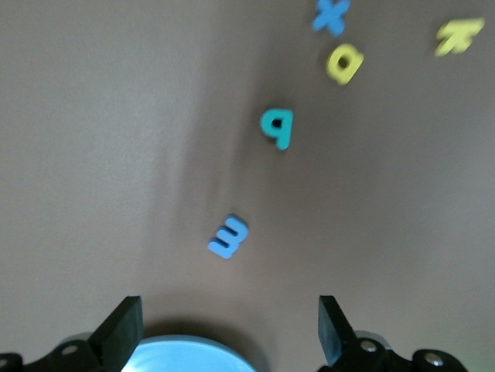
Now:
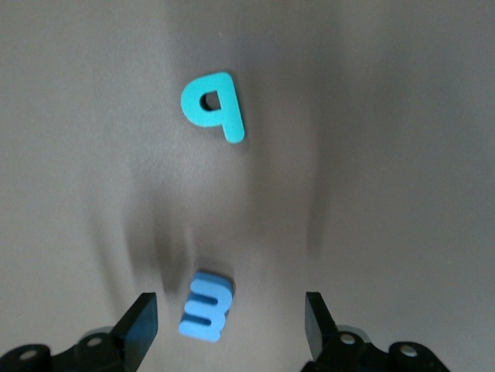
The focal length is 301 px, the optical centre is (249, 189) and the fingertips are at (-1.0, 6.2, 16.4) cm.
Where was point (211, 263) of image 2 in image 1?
[240, 212]
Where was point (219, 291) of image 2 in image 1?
[240, 229]
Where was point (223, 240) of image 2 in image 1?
[252, 201]
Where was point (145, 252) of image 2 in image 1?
[195, 192]
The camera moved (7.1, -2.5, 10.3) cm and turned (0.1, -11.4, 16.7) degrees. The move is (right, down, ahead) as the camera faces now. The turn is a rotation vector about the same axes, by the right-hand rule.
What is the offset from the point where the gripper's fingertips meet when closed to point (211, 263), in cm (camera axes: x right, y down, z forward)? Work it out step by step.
In image 1: (240, 212)
Lens distortion: small
Corrected for the turn = (240, 212) rotated by (-0.1, 11.4, -16.7) degrees = (307, 206)
Shift in x = 307 - 211 = 96 px
Pixels from centre = 307 - 249 = 58 px
Depth = (focal length * move right - pixels from centre * move ahead) / shift = (301 * 7.1 - 58 * 10.3) / 96 = (2137.1 - 597.4) / 96 = 1539.7 / 96 = 16.0 cm
Right of the camera = (x - centre x) * depth / focal length = (211 - 249) * 16.0 / 301 = -2.0 cm
Down from the camera = (y - centre y) * depth / focal length = (263 - 189) * 16.0 / 301 = 3.9 cm
From the fingertips = (right, down, depth) - fingertips = (-2.0, 3.9, 16.0) - (-1.0, 6.2, 16.4) = (-1.0, -2.3, -0.4) cm
If I closed now, would that point be between the fingertips? no
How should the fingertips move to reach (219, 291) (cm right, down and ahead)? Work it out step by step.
In image 1: (240, 229)
Lens distortion: small
Corrected for the turn = (240, 229) rotated by (-0.1, 11.4, -16.7) degrees = (312, 222)
Shift in x = 312 - 219 = 93 px
Pixels from centre = 312 - 249 = 63 px
Depth = (focal length * move right - pixels from centre * move ahead) / shift = (301 * 7.1 - 63 * 10.3) / 93 = (2137.1 - 648.9) / 93 = 1488.2 / 93 = 16.0 cm
Right of the camera = (x - centre x) * depth / focal length = (219 - 249) * 16.0 / 301 = -1.6 cm
Down from the camera = (y - centre y) * depth / focal length = (291 - 189) * 16.0 / 301 = 5.4 cm
From the fingertips = (right, down, depth) - fingertips = (-1.6, 5.4, 16.0) - (-1.0, 6.2, 16.4) = (-0.6, -0.8, -0.4) cm
If I closed now, would that point be between the fingertips? yes
